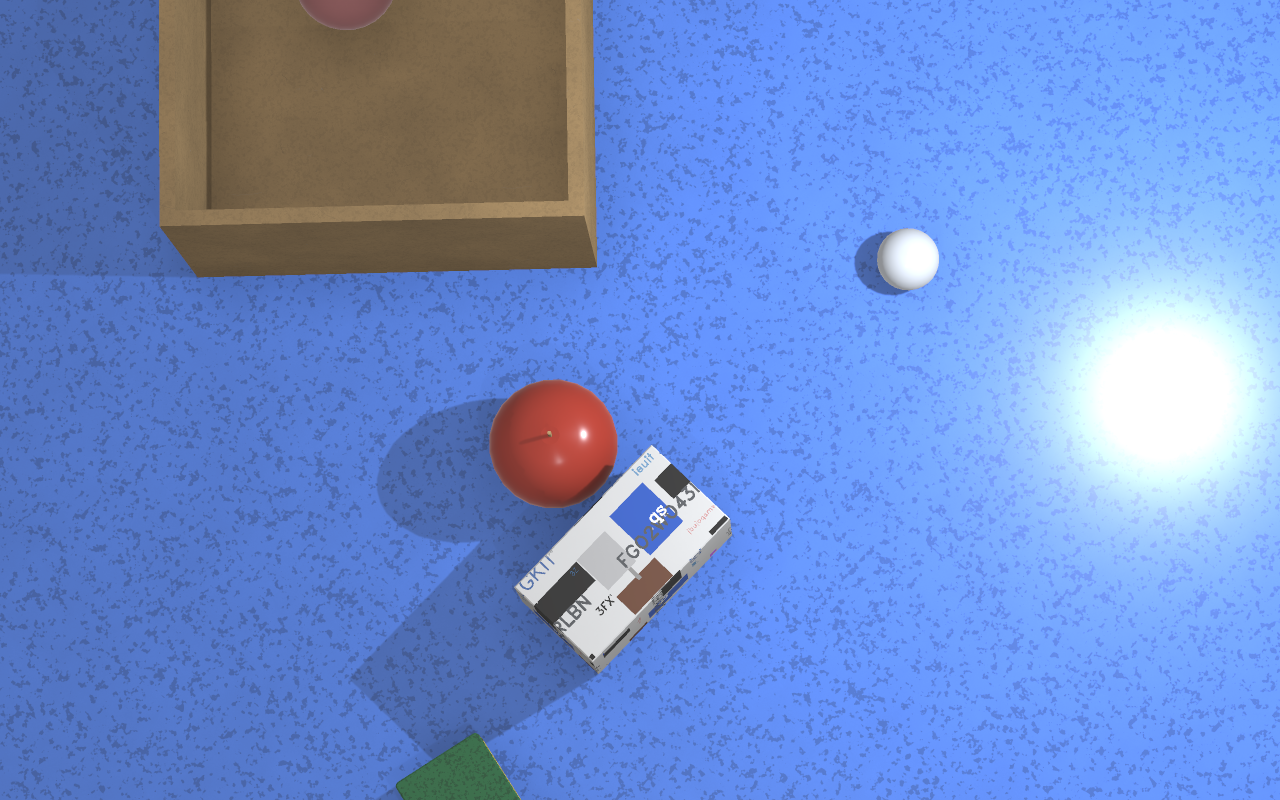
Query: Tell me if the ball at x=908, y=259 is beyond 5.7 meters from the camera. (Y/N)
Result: N
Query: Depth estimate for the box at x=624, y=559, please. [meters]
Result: 2.67 meters
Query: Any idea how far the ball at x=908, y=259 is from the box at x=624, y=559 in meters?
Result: 0.27 meters
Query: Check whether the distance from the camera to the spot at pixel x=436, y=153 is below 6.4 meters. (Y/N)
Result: Y
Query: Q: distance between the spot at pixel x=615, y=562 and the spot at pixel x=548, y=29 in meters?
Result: 0.37 meters
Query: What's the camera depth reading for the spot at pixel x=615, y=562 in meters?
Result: 2.67 meters
